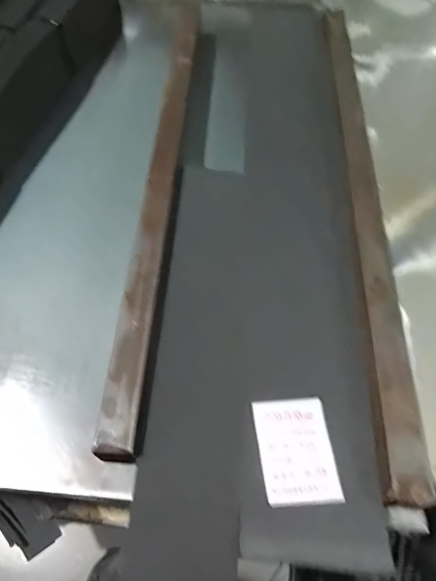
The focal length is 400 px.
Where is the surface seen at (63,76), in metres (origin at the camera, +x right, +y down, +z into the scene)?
(-0.300, -0.410, 0.777)

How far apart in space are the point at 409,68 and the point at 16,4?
84.1 cm

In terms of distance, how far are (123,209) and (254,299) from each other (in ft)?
0.83

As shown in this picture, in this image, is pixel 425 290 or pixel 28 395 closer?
pixel 28 395

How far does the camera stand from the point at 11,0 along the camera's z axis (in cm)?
84.9

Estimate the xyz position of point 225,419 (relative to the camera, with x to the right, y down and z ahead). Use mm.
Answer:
(10, 204, 627)

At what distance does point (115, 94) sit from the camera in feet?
2.54

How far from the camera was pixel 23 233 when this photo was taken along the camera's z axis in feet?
1.98

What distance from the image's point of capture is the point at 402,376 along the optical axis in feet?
1.54

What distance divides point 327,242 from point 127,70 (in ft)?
1.83

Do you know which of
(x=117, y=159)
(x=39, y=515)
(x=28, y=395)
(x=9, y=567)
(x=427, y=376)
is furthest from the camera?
(x=9, y=567)

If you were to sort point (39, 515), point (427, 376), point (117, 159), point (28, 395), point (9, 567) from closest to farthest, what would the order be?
1. point (28, 395)
2. point (427, 376)
3. point (117, 159)
4. point (39, 515)
5. point (9, 567)

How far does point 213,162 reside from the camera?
784mm

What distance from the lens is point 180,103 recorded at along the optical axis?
0.66 meters

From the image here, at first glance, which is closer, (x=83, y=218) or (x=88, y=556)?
(x=83, y=218)

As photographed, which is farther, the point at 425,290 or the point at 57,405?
the point at 425,290

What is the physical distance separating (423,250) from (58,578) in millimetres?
1223

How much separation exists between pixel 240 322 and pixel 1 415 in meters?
0.36

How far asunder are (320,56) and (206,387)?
24.02 inches

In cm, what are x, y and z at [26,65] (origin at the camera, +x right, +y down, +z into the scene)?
(-32.7, -37.9, 67.5)

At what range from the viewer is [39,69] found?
2.330ft

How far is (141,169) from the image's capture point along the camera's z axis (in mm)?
712

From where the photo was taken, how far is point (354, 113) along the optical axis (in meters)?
0.72
